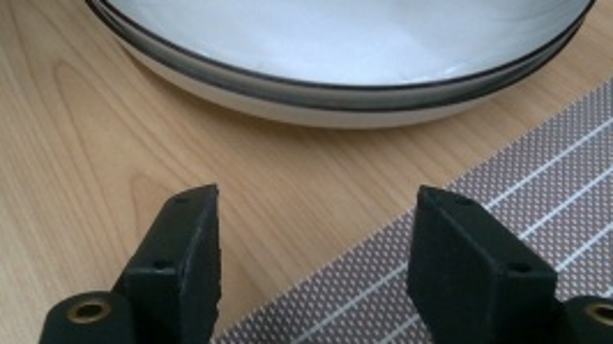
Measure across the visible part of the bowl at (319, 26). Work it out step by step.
Actual size ≈ 13.0 cm
Edges: (109, 27), (579, 27)
Size in pixels = 579 - 109 = 470 px
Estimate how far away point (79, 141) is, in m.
0.159
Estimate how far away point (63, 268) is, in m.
0.136
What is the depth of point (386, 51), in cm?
17.2
